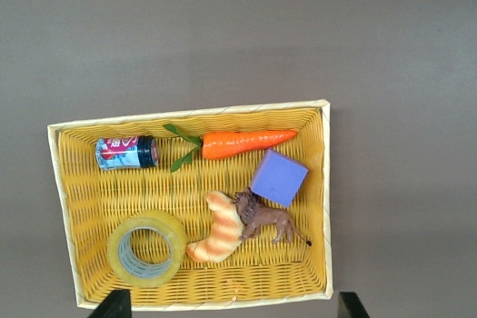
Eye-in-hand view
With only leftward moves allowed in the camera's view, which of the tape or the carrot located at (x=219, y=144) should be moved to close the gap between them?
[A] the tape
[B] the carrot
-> B
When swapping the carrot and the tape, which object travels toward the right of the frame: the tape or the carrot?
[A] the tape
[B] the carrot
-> A
